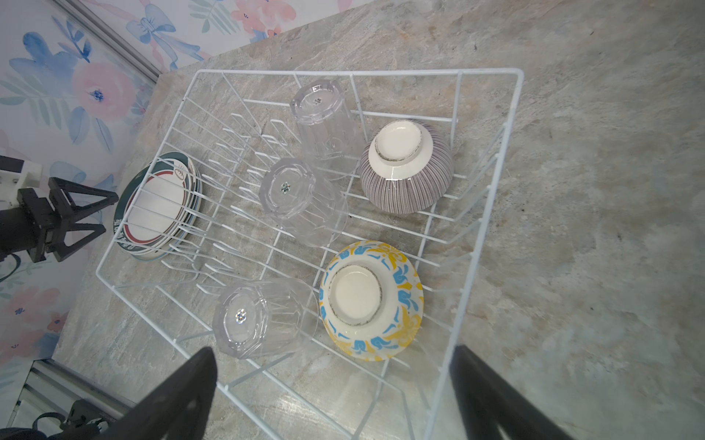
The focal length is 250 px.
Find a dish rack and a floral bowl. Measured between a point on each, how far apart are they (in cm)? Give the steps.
Dish rack: at (312, 391), depth: about 30.1 cm
Floral bowl: at (370, 292), depth: about 22.9 cm
Difference across the image: about 14.6 cm
Depth difference = 30.1 - 22.9 = 7.2 cm
Straight-line distance = sqrt(difference across the image^2 + depth difference^2) = sqrt(14.6^2 + 7.2^2) = 16.3 cm
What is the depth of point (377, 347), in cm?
23.4
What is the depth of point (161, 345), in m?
0.415
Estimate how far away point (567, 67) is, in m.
0.297
